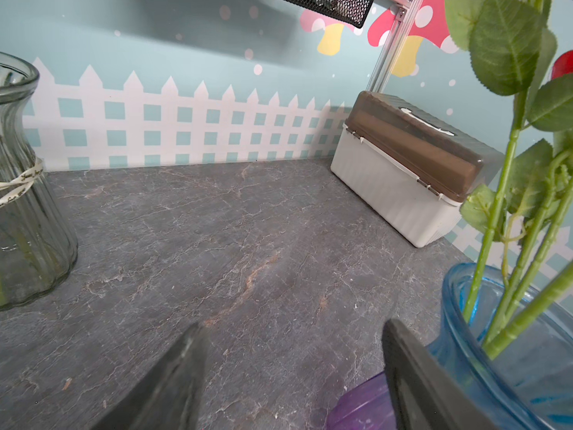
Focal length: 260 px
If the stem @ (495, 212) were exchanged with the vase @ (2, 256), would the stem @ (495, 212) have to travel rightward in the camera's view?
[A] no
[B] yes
A
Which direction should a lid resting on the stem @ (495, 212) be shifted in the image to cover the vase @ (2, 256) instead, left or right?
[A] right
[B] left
B
